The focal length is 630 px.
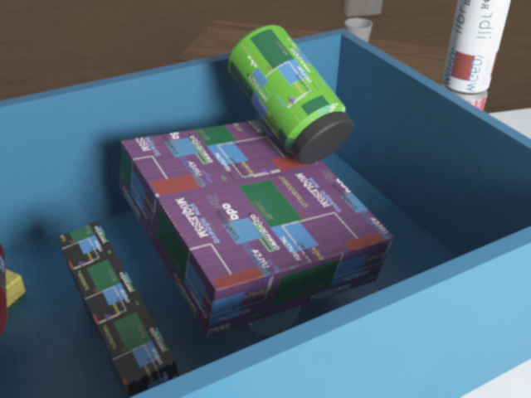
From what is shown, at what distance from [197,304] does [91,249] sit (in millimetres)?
110

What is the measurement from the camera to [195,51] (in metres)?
1.830

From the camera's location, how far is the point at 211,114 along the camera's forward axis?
0.736 metres

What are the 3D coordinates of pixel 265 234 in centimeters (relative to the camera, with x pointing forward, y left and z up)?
(54.5, 0.0, -3.1)

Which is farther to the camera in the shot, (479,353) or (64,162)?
(64,162)

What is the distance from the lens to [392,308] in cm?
41.2

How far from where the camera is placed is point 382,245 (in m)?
0.569

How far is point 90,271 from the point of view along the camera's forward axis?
53.2 cm

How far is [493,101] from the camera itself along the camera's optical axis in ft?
8.596

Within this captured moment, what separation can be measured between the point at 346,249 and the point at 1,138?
35.7 cm

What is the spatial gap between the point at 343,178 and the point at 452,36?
21.9cm

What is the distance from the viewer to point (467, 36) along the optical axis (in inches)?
26.89

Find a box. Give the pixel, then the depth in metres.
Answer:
(248,222), 0.552 metres

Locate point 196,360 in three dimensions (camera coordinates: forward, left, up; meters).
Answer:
(0.576, 0.063, -0.148)

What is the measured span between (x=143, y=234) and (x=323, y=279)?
0.252 meters

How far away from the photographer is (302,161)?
0.618m

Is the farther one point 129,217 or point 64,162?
point 129,217

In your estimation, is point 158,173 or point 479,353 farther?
point 158,173
